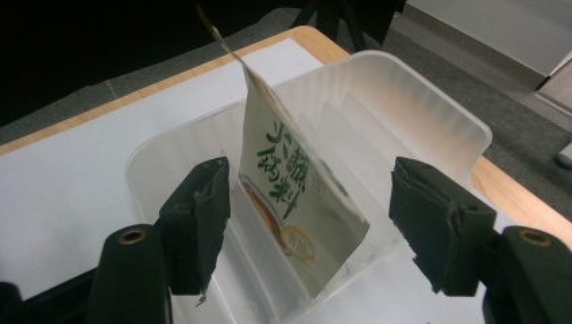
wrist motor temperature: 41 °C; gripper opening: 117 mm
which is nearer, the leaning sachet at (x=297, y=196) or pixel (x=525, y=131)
The leaning sachet at (x=297, y=196)
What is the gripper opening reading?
The gripper opening reads 117 mm.
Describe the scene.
A pale printed packet stands in a translucent plastic bin, between two dark gripper fingers. The bin sits on a white surface with a wood-coloured edge, and grey carpet is visible beyond it.
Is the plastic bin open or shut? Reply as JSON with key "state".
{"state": "open"}
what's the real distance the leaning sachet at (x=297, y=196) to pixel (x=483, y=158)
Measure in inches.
Approx. 10.6 in
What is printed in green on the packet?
Large Asian-style characters
